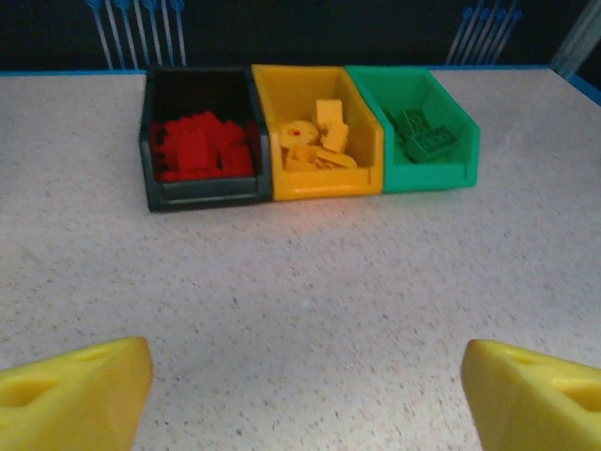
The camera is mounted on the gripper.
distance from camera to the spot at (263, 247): 36.7 cm.
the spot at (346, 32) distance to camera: 62.6 cm.
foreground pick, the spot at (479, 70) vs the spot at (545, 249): The spot at (545, 249).
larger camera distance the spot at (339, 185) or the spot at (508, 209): The spot at (508, 209).
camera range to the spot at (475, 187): 47.0 cm.
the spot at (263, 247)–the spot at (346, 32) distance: 45.4 cm.
